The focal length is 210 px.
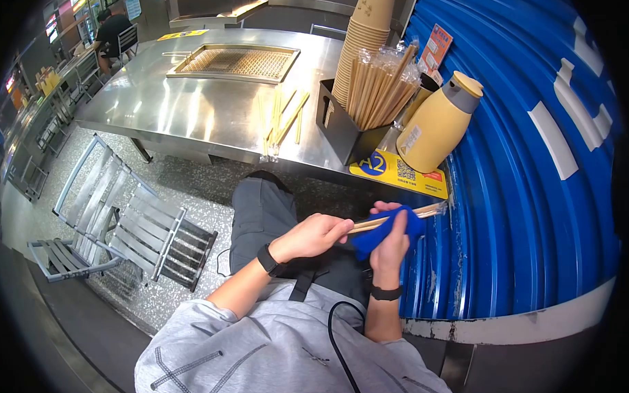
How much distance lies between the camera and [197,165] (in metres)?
1.224

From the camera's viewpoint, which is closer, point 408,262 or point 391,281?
point 391,281

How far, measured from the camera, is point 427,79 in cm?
49.1

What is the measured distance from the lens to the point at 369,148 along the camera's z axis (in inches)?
19.45

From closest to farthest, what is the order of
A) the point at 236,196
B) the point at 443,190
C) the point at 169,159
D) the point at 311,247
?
the point at 311,247
the point at 443,190
the point at 236,196
the point at 169,159

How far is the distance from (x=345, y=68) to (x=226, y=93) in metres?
0.415

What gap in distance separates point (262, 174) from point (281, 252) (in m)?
0.347

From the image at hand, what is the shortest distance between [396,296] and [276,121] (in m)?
0.497

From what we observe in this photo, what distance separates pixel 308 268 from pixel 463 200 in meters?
0.455

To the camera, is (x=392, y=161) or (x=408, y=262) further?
(x=408, y=262)

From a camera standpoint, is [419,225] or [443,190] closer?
[419,225]

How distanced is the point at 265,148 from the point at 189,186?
930 millimetres

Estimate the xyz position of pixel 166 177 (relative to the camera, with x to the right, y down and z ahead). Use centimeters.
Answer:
(-97.0, -11.3, 113.6)

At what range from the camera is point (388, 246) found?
34.7 cm

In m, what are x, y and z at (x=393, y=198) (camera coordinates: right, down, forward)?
(0.368, 0.011, 0.940)

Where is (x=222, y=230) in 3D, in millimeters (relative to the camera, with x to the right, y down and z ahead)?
(-496, 189, 1055)

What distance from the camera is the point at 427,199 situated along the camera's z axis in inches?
26.76

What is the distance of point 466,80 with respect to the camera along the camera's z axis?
0.319m

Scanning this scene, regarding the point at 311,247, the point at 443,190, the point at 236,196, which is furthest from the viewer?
the point at 236,196

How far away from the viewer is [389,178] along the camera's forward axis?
508 millimetres

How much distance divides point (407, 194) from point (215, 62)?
0.988 metres

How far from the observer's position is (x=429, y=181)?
529 mm

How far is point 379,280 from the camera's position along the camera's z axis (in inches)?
14.51
